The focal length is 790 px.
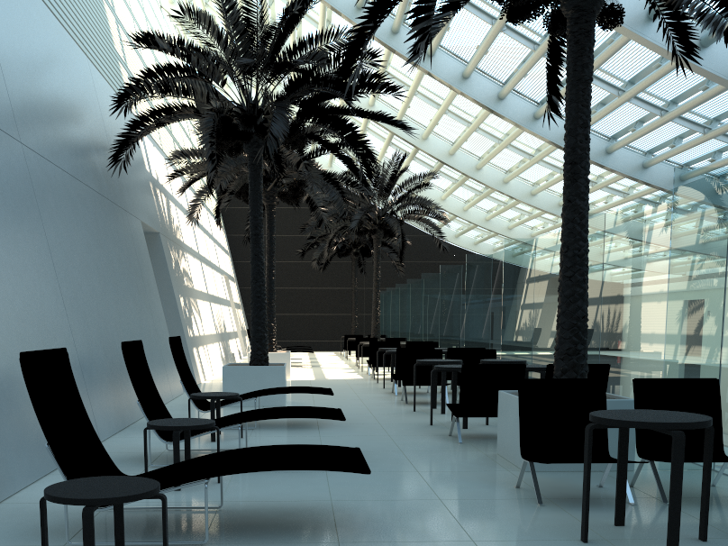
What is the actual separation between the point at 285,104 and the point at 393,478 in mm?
7029

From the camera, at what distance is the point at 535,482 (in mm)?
5728

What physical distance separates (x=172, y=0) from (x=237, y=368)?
74.0 ft

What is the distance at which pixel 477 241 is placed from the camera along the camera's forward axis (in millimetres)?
37082

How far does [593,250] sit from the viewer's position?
996 cm

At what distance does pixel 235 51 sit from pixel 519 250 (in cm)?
523

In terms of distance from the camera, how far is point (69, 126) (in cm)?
1104

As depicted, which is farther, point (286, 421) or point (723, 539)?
point (286, 421)

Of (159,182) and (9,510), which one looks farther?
(159,182)

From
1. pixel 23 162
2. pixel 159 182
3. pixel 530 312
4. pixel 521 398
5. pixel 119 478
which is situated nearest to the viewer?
pixel 119 478

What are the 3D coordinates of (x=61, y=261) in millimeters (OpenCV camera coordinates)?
(-3383, -129, 8843)

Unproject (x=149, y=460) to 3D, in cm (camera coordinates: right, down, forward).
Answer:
(-197, 169, 695)

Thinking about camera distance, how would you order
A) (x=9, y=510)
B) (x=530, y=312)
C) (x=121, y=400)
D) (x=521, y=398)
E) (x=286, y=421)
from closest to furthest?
(x=9, y=510)
(x=521, y=398)
(x=121, y=400)
(x=286, y=421)
(x=530, y=312)

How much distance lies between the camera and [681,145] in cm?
1786

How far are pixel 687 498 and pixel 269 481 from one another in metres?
3.28

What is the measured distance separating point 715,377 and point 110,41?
1378 cm

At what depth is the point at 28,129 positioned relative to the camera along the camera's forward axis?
8.98 metres

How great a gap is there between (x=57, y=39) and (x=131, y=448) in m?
6.52

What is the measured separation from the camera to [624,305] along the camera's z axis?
30.3ft

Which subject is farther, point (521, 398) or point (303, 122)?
point (303, 122)

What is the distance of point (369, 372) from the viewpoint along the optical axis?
20044 millimetres

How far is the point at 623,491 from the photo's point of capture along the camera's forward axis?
5012mm

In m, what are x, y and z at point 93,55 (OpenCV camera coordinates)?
(-4.67, -3.68, 14.28)
